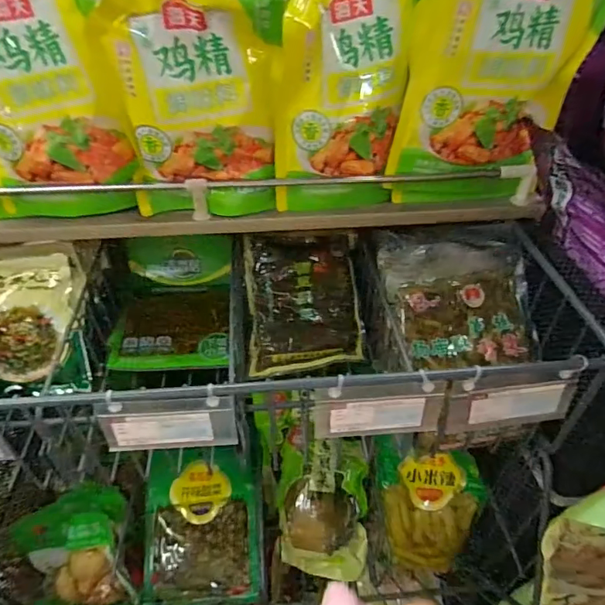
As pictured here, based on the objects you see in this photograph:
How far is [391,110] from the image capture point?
42.0 cm

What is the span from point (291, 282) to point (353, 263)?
78 millimetres

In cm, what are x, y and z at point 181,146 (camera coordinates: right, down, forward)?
(-10.6, -13.7, 40.5)

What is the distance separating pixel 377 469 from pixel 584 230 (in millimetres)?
399

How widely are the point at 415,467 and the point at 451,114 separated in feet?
1.477

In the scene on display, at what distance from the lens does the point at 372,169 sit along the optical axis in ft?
1.487

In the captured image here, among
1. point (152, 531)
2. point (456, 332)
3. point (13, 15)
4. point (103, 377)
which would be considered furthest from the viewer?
point (152, 531)

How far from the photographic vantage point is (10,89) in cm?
37.6

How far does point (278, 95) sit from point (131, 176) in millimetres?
160

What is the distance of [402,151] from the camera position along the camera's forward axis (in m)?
0.447

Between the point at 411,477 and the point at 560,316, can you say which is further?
the point at 411,477

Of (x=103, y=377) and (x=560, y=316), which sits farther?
(x=103, y=377)

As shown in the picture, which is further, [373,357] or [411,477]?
[411,477]

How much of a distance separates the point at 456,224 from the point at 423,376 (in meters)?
0.224

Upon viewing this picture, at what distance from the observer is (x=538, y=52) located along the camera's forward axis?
38.1 centimetres

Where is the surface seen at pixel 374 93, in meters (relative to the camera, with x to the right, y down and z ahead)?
(0.064, -0.184, 0.407)

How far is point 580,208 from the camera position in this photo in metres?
0.417

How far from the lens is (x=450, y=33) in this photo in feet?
1.237

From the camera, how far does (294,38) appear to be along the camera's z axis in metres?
0.359

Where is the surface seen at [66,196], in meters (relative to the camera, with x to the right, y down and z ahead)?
(-0.233, -0.104, 0.456)

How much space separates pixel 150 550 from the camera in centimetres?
61.5

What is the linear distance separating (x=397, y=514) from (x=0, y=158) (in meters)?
0.615

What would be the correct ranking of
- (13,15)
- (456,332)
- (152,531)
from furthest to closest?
(152,531), (456,332), (13,15)
